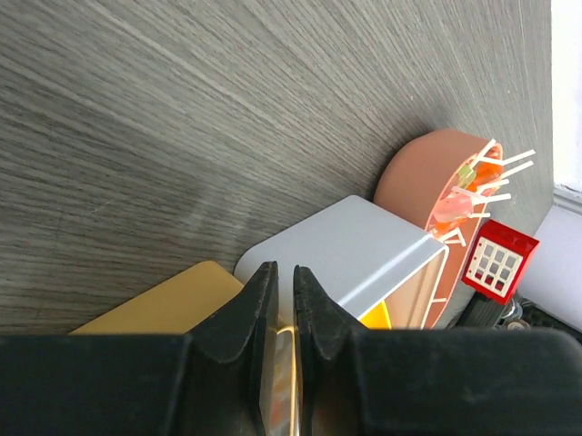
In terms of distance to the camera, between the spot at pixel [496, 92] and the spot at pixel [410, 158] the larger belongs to the spot at pixel [496, 92].
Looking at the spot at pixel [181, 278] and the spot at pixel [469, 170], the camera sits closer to the spot at pixel [181, 278].
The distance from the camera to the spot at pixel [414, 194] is 228 millimeters.
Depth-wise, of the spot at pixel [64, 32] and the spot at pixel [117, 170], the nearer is the spot at pixel [64, 32].
